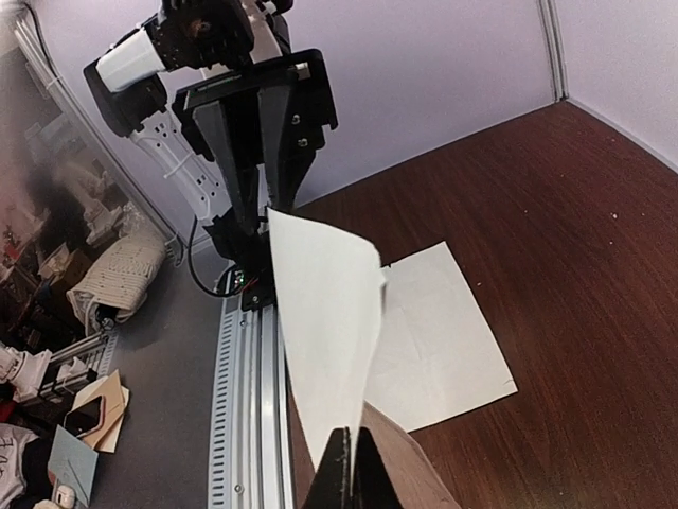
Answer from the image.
**Can you tell if the spot at pixel column 603, row 77 is closer to the camera than the spot at pixel column 593, row 225? (yes/no)**
no

**Now find how far the spot at pixel column 558, row 125 is from the spot at pixel column 593, row 225. Measure in mm. Tell me briefly.**
Approximately 294mm.

**Judge whether the spot at pixel column 384, row 118 lies more than 1000mm away from the camera. (yes/no)**
no

**What's the straight distance from the spot at pixel column 611, row 47 over to the spot at pixel column 340, row 154 in mm? Tell me briefly.**
Straight line: 612mm.

**At what distance from the camera does the spot at pixel column 558, row 125 appear in mm? Tell me briefly.**
Depth: 610mm.

